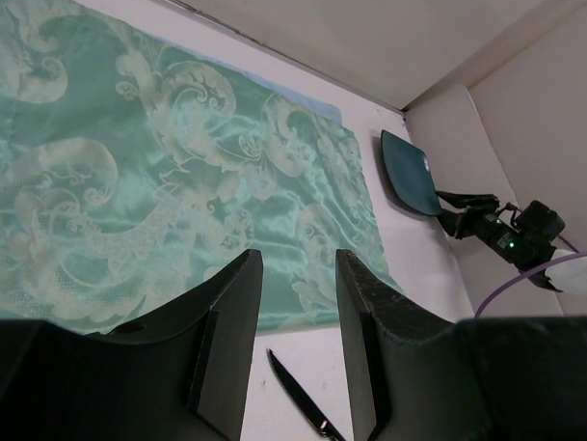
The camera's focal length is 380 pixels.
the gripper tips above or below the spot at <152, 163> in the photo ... below
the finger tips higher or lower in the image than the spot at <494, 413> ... higher
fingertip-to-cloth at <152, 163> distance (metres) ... 0.31
